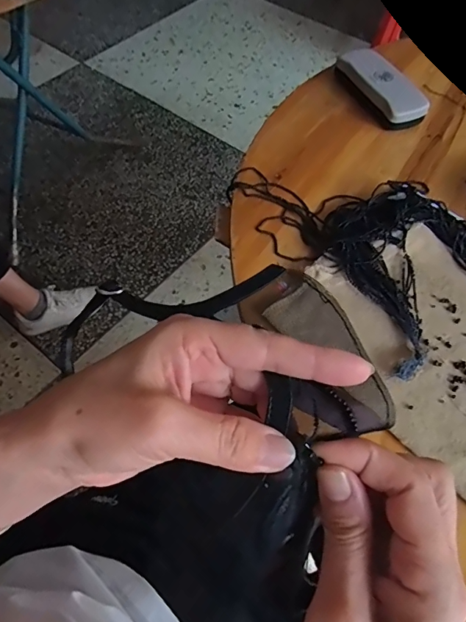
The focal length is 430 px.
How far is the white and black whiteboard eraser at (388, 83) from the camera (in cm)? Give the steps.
Endpoints: (352, 50), (418, 123)
True size ≈ 14.2 cm
Size in pixels = sqrt((418 - 352)^2 + (123 - 50)^2) = 98 px
Distance = focal length * true size / size in pixels = 430 * 14.2 / 98 = 62.3 cm
